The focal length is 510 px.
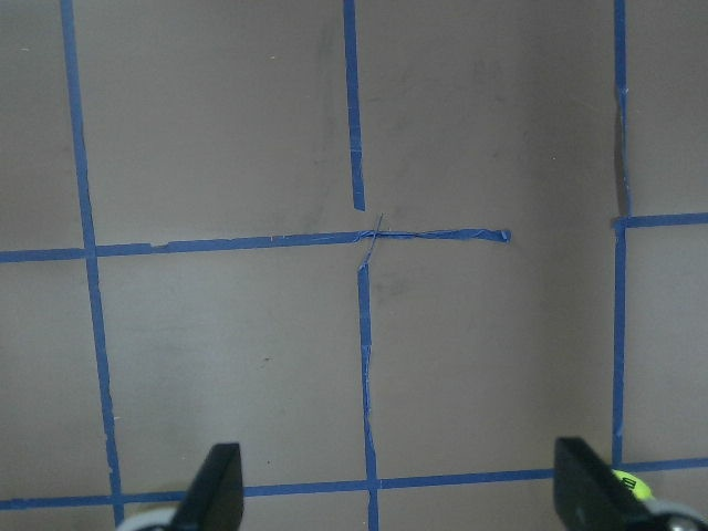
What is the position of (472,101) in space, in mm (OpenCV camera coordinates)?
(104, -146, 459)

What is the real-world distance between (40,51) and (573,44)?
468 millimetres

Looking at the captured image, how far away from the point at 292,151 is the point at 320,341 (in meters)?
0.177

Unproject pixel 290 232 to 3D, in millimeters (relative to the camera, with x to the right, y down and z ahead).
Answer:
(-60, -30, 470)

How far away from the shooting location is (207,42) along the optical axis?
0.448m

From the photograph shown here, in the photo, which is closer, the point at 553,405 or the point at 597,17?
the point at 597,17

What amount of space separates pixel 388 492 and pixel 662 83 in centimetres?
45.7

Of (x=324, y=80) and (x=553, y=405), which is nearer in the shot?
(x=324, y=80)

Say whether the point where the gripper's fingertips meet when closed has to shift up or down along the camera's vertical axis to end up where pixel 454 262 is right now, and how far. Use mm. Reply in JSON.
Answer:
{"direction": "up", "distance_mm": 60}

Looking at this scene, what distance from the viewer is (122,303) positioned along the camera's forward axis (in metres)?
0.475

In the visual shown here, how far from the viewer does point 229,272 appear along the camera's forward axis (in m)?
0.473

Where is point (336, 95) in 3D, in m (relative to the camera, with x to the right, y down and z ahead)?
(-0.017, -0.150, 0.456)

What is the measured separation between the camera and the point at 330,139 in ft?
1.510

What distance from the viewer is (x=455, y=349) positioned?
0.486 metres

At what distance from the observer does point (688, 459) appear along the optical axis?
0.505 meters

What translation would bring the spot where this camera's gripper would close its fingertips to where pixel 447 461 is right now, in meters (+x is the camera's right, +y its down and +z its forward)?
(0.077, 0.133, 0.340)

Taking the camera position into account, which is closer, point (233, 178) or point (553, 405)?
point (233, 178)

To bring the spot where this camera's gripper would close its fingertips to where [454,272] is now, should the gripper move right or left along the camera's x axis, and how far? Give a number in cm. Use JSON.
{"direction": "right", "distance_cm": 7.9}

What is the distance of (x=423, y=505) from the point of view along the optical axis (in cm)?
50.5

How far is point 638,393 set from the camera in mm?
496

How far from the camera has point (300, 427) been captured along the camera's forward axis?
49.3cm

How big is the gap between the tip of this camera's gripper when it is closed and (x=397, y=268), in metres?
0.321

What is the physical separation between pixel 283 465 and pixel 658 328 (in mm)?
382

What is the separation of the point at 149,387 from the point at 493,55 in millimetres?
438

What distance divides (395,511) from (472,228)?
286 mm
